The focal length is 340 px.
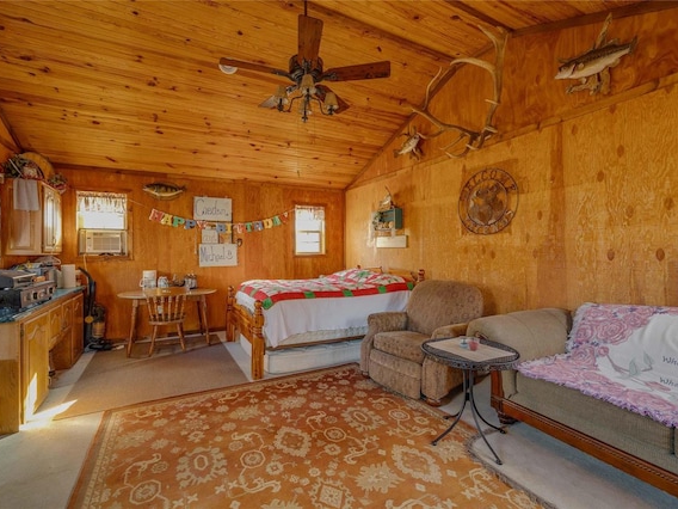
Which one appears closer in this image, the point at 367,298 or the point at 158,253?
the point at 367,298

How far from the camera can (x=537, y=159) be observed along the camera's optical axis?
315 cm

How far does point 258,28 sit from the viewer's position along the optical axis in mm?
3044

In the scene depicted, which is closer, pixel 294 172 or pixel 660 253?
pixel 660 253

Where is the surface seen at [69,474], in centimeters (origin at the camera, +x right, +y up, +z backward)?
(-156, -127, -190)

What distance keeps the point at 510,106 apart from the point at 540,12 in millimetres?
752

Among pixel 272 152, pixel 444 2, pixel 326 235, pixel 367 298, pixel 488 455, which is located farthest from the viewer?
pixel 326 235

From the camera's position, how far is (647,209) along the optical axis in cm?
248

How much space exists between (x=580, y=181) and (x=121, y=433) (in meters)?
4.01

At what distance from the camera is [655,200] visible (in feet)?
8.01

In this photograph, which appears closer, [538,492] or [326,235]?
[538,492]

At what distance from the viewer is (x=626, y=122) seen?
2576 mm

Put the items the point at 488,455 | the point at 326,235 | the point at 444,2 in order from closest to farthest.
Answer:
1. the point at 488,455
2. the point at 444,2
3. the point at 326,235

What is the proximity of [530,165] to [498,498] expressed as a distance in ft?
8.80

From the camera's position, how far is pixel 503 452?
7.24 ft

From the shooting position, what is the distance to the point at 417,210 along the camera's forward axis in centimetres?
453

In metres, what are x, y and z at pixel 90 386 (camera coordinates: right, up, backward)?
(-2.39, -1.27, -3.16)

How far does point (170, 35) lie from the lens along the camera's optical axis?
9.73 feet

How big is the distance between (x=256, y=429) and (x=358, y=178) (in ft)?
14.4

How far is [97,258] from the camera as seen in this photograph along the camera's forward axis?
459cm

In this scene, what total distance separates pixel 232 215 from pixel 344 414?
12.3 ft

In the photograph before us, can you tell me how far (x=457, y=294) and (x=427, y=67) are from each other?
8.38 ft

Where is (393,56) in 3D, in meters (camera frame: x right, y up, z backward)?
(0.57, 2.09, -3.63)
